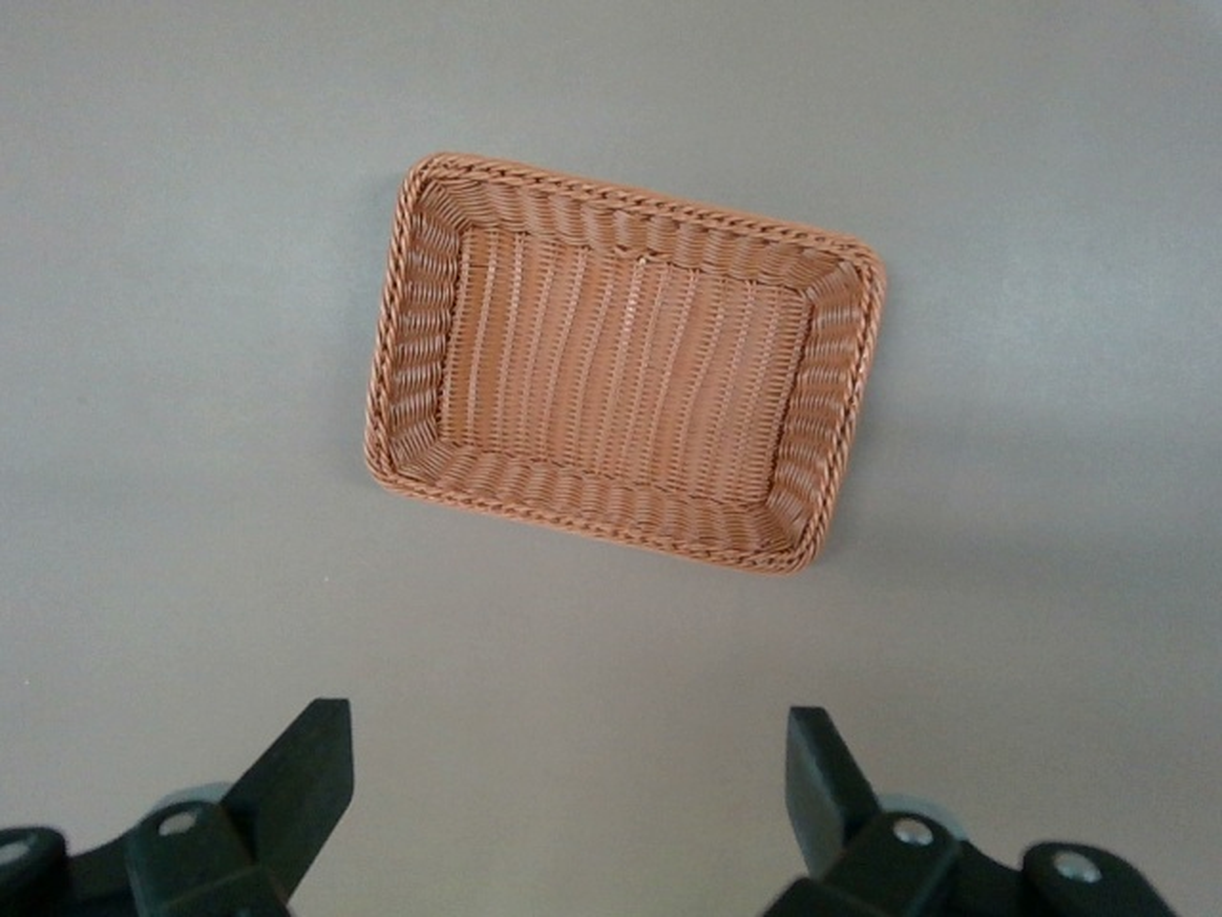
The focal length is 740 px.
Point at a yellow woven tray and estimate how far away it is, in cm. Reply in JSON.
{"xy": [621, 363], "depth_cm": 58.1}
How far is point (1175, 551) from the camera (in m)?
0.595
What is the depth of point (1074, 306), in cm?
56.7
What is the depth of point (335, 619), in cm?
63.1
